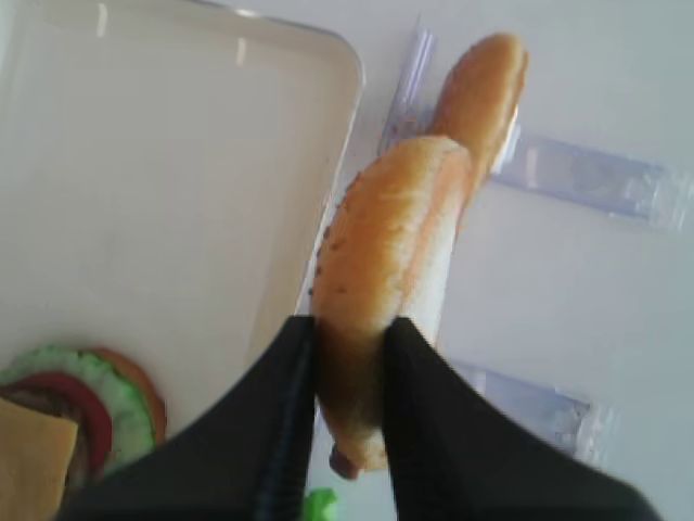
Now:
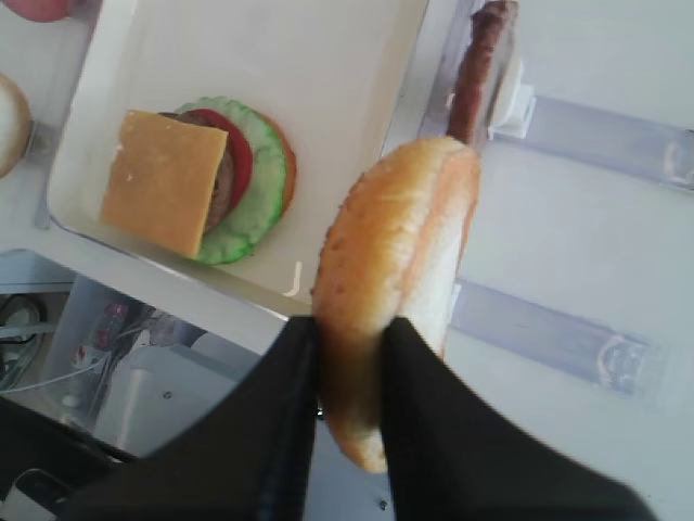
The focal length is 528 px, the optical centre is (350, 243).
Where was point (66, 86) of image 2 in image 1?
out of view
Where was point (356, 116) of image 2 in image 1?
[232, 362]
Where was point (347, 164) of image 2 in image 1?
hidden
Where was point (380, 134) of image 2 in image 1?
hidden
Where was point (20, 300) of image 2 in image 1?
out of view
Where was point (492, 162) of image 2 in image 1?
hidden
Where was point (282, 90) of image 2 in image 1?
[145, 328]
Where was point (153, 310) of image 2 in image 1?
hidden
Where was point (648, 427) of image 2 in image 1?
out of view
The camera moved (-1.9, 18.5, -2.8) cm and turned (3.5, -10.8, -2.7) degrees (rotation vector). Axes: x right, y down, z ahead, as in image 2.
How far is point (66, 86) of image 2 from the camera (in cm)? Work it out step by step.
In image 1: out of view, so can't triangulate
Depth by eye ≈ 44.0 cm
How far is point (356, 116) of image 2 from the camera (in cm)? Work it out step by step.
In image 1: (232, 362)
Lens distortion: small
Corrected for the turn = (232, 362) rotated by (-3.5, 10.8, 2.7) degrees = (326, 390)
Parallax in y = 390 − 116 = 274 px
Pixels from centre = 390 − 243 = 147 px
Depth = (focal length × move down − pixels from centre × move ahead) ÷ parallax = (528 × 18.5 − 147 × (-2.8)) ÷ 274 = (9768 − (-411.6)) ÷ 274 = 10179.6 ÷ 274 = 37.2 cm
